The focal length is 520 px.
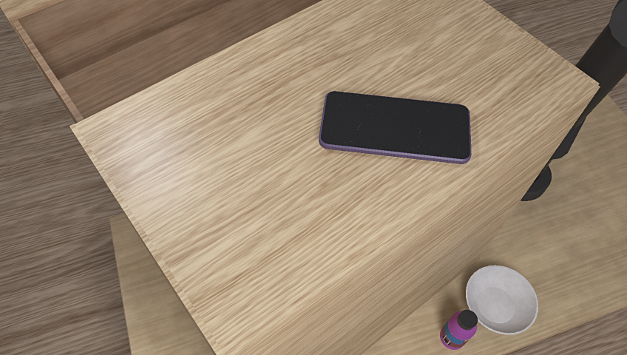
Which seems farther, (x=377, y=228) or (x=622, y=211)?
(x=622, y=211)

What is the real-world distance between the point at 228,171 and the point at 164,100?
123 mm

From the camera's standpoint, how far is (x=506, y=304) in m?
0.956

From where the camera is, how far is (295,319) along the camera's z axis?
0.467 meters

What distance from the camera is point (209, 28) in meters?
0.868

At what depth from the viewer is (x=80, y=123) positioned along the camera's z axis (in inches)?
21.95

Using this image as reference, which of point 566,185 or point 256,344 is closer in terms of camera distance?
point 256,344

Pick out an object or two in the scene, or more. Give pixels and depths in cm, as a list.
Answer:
- bowl (502,299): 96.0 cm
- phone (396,127): 54.8 cm
- bottle (458,329): 84.7 cm

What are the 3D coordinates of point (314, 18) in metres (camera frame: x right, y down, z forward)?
(0.001, -0.201, 0.651)

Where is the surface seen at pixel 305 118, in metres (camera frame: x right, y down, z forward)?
(-0.008, -0.064, 0.564)

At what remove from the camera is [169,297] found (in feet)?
3.149

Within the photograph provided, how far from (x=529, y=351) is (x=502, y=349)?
0.697 m

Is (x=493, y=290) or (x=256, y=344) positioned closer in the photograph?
(x=256, y=344)

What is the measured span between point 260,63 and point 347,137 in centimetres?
15.0

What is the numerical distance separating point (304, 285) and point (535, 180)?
762 millimetres

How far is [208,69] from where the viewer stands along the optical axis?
60.2cm

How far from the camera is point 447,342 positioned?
897 mm

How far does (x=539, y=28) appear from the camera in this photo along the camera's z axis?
88.54 inches
